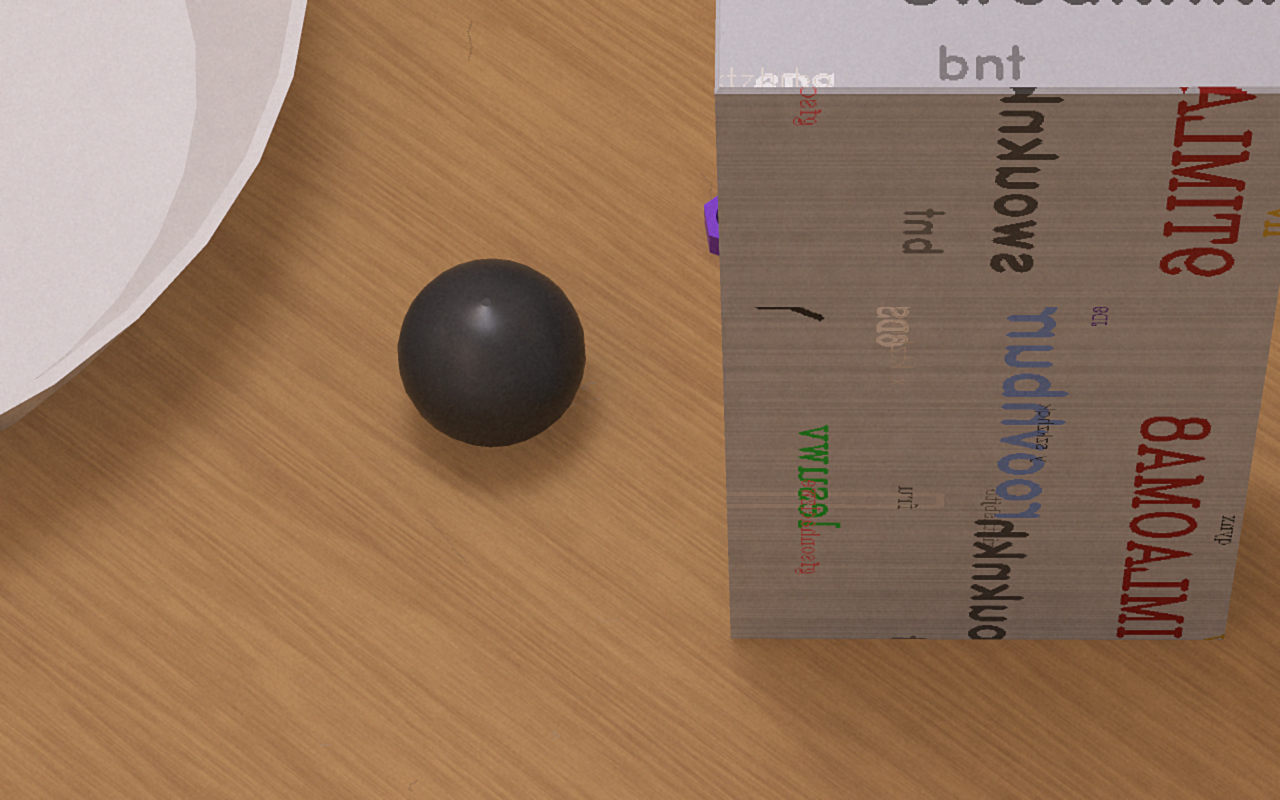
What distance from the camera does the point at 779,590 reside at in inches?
35.52

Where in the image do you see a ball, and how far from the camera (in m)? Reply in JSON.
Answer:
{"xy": [491, 352], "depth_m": 0.915}

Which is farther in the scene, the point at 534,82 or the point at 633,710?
the point at 534,82

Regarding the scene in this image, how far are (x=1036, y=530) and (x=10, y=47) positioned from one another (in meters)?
0.253

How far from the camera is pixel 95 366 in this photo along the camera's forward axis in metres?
0.957

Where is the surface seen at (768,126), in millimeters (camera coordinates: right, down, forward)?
(21, -44, 770)

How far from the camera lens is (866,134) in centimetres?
77.1

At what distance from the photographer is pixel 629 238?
0.969 meters

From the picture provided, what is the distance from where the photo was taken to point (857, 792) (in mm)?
902

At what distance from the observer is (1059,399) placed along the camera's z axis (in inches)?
33.10

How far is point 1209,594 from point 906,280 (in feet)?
0.410

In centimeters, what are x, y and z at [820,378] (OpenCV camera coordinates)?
(3.2, -0.4, 83.6)

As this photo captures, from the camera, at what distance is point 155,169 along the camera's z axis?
97.6cm

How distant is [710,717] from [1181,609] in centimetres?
9.2

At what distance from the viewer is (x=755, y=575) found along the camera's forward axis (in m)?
0.898

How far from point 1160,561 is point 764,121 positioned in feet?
0.532

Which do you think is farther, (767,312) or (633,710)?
(633,710)

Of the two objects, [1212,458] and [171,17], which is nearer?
[1212,458]
